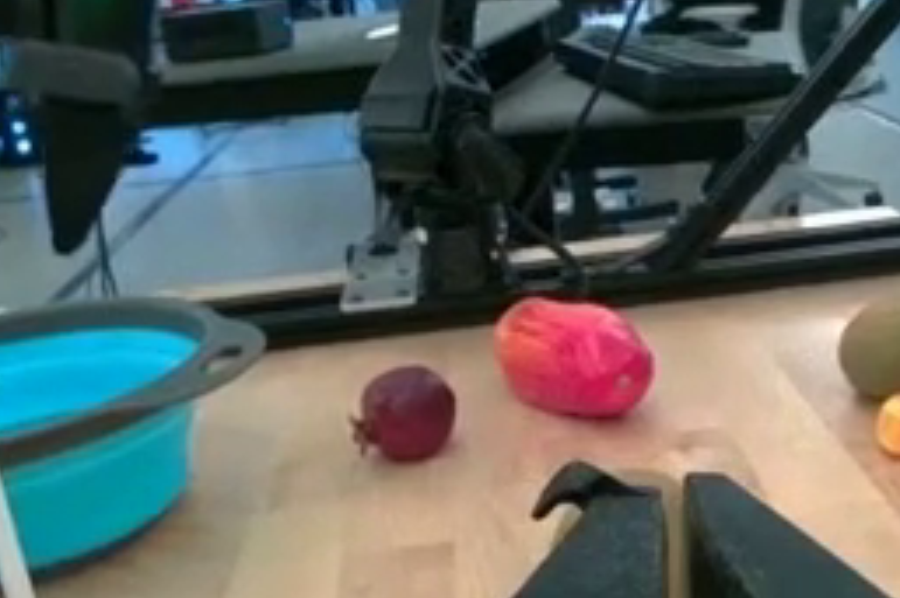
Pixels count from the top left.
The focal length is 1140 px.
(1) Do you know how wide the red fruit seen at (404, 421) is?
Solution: 4.7 cm
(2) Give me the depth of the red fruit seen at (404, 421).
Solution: 56.1 cm
